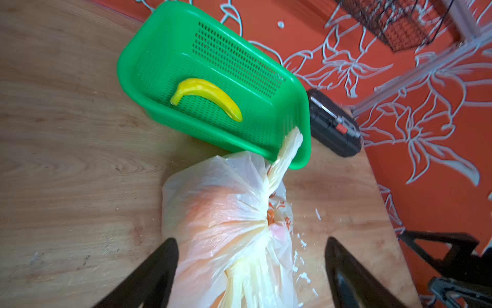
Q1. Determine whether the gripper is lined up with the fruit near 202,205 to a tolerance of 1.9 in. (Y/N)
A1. N

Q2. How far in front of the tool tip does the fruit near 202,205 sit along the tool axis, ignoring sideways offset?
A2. That'd be 10.6 cm.

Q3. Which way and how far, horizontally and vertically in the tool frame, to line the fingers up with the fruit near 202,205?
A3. It's 5.8 cm left and 7.3 cm down in the gripper's frame.

